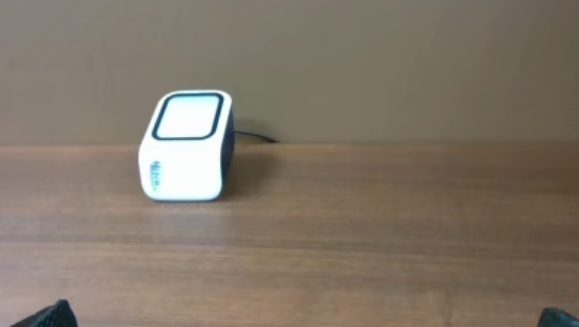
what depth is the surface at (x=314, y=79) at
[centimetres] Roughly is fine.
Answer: 60
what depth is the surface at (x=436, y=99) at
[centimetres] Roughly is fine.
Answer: 60
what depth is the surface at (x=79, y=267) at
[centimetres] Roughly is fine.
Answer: 43
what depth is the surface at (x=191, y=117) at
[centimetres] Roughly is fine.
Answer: 54
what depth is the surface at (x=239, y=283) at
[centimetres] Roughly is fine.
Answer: 39
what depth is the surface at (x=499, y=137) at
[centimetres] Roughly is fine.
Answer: 61
